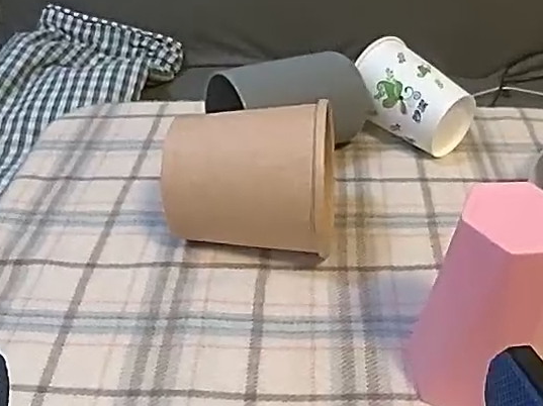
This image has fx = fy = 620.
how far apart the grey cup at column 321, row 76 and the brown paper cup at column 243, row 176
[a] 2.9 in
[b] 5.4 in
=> [b]
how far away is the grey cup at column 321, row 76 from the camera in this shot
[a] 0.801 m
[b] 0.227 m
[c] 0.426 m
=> [c]
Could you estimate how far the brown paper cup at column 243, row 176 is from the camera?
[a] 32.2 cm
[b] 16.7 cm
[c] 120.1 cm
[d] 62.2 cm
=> [a]
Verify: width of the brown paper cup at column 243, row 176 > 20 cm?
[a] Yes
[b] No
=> [b]
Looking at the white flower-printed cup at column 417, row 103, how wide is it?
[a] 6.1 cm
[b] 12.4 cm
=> [a]
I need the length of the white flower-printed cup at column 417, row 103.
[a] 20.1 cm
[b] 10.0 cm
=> [b]
